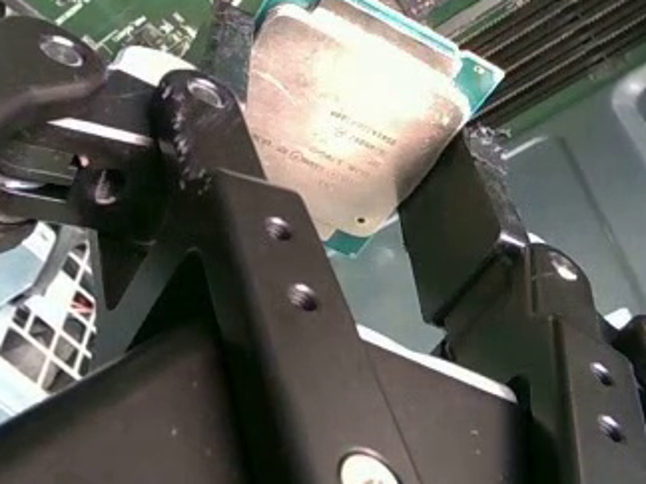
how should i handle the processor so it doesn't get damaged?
hold it by the edges, don't touch the contacts
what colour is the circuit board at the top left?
green
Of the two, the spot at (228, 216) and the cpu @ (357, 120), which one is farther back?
The cpu @ (357, 120)
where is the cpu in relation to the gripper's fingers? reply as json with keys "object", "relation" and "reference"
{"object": "cpu", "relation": "between", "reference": "gripper fingers"}
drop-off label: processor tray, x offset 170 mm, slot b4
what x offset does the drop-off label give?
170 mm
